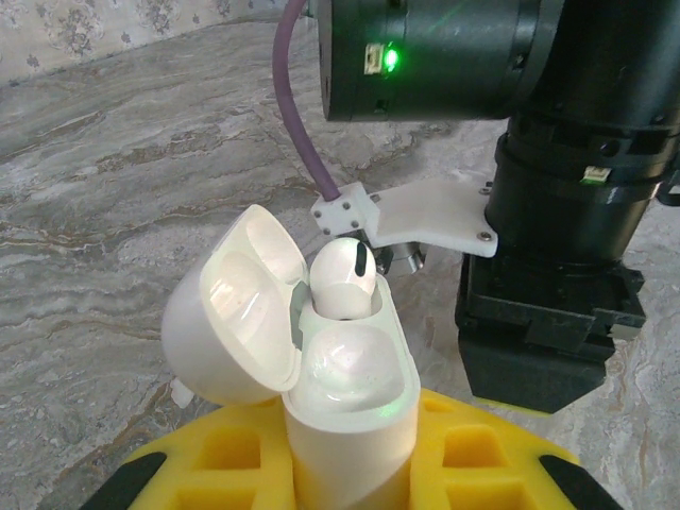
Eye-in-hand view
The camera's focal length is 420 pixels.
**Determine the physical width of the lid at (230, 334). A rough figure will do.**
Roughly 2cm

